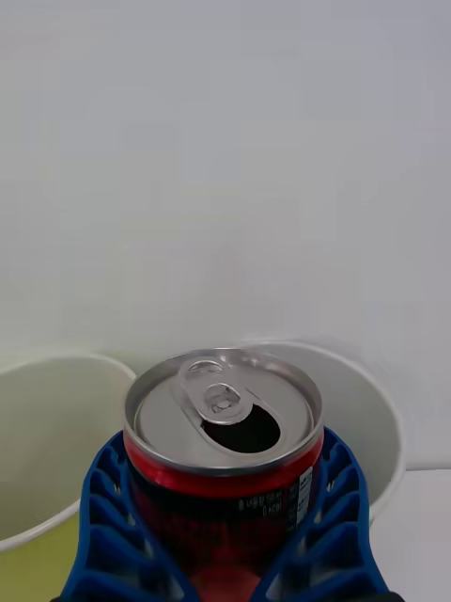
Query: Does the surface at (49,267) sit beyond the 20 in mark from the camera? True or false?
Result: False
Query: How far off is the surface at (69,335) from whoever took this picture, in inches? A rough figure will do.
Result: About 16 in
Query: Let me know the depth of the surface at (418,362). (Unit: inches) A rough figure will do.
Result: About 16 in
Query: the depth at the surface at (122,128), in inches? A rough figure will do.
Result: About 12 in
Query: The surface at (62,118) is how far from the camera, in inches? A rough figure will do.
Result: About 12 in
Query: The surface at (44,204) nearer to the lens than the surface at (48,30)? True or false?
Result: False
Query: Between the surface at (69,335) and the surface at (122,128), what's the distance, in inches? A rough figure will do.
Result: About 9 in
